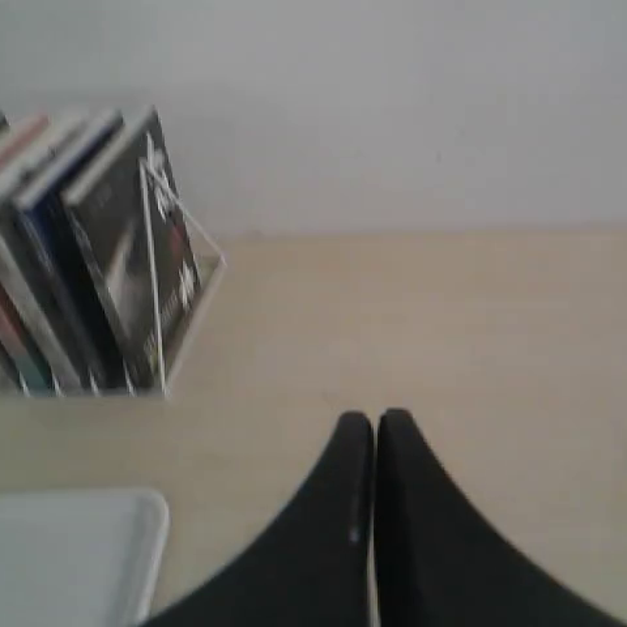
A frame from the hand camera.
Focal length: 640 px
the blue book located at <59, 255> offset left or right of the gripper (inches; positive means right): -9
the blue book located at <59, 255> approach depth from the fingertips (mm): 330
